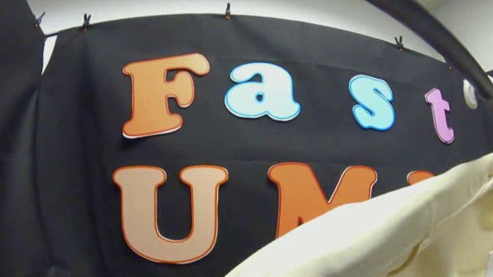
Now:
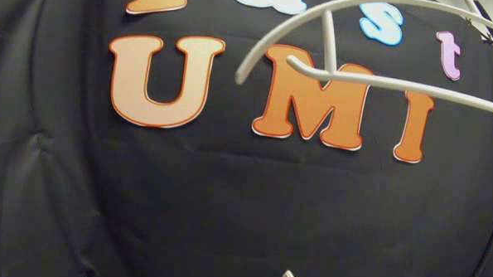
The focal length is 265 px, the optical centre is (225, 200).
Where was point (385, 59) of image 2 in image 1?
[383, 148]
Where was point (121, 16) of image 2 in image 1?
[119, 140]
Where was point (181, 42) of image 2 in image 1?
[183, 173]
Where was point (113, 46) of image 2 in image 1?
[116, 176]
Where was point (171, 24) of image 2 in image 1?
[170, 150]
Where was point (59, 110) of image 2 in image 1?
[72, 241]
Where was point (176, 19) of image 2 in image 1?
[175, 143]
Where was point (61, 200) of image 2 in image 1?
out of view
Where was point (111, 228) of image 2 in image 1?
out of view
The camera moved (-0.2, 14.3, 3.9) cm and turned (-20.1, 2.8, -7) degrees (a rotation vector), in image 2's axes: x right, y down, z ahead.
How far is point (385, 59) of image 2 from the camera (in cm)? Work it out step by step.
Match in image 1: (383, 148)
Lens distortion: too large to triangulate
Depth by eye ≈ 62.4 cm
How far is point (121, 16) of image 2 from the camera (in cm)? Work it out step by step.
Match in image 1: (119, 140)
Lens distortion: too large to triangulate
Depth by eye ≈ 56.0 cm
